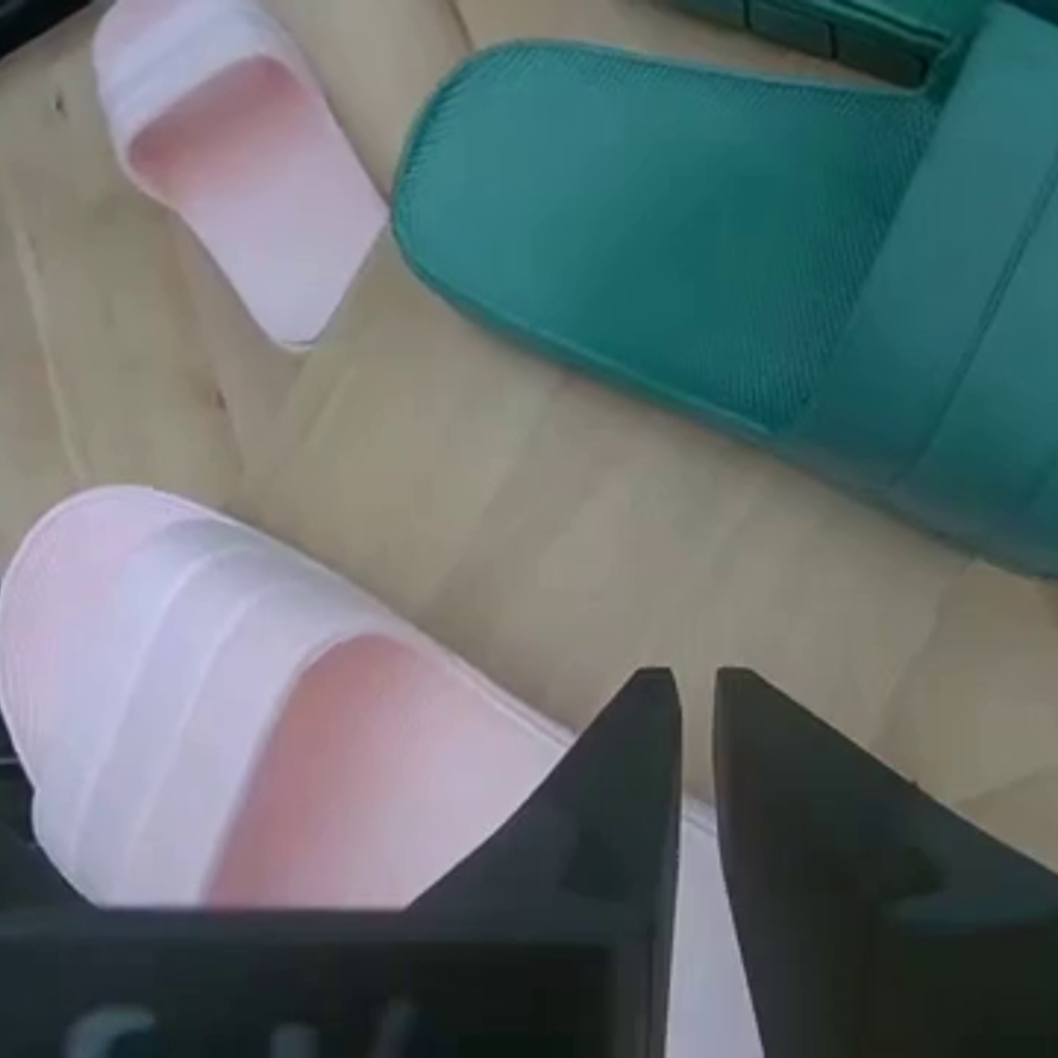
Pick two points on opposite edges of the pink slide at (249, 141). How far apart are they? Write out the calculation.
Actual span ~ 9.5 cm
Opposite edges: (172, 208), (316, 83)
Apparent span = sqrt((316 - 172)**2 + (208 - 83)**2) = 191 px
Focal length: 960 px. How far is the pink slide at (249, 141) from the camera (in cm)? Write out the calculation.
Depth = focal length * actual span / apparent span = 960 * 9.5 / 191 = 47.7 cm
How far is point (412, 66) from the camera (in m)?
0.484
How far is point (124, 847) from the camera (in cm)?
21.9
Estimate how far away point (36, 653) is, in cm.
25.3
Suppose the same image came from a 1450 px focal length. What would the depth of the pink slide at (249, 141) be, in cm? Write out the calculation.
Depth = focal length * actual span / apparent span = 1450 * 9.5 / 191 = 72.1 cm
